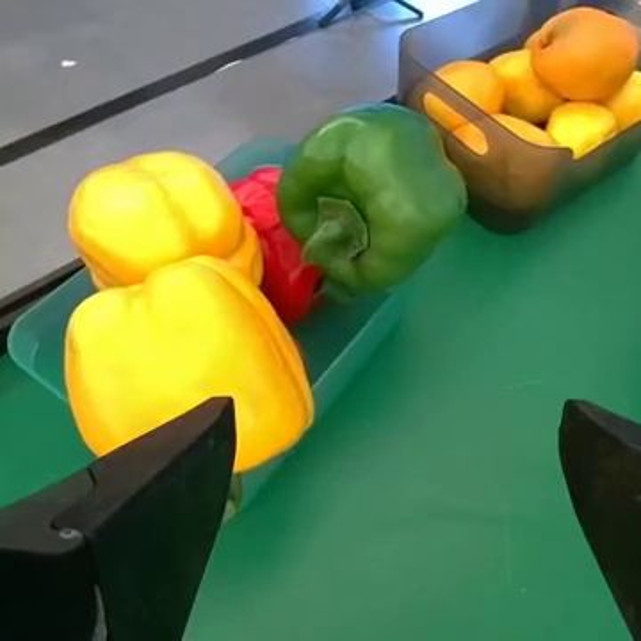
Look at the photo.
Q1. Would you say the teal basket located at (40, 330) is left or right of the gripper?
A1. Left for the teal basket located at (40, 330).

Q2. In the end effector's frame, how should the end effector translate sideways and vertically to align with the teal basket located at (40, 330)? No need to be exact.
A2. Shift 15cm to the left and 3cm down.

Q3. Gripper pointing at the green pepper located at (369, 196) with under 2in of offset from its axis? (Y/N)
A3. Y

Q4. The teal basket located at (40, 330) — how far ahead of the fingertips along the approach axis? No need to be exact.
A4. 14cm or so.

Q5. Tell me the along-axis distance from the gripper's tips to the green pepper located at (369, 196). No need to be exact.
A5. The green pepper located at (369, 196): 14cm.

